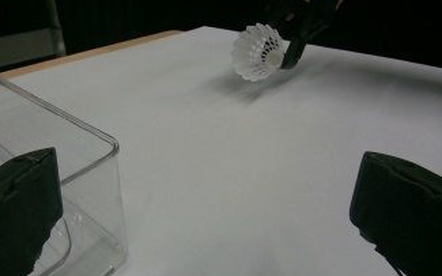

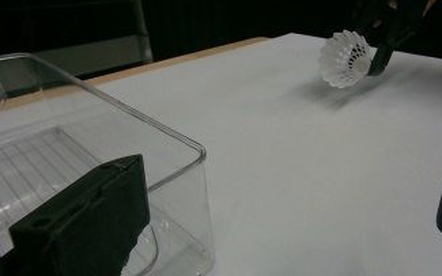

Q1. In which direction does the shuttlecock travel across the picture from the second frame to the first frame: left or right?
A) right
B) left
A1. B) left

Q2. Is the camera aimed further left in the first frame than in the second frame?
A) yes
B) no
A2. B) no

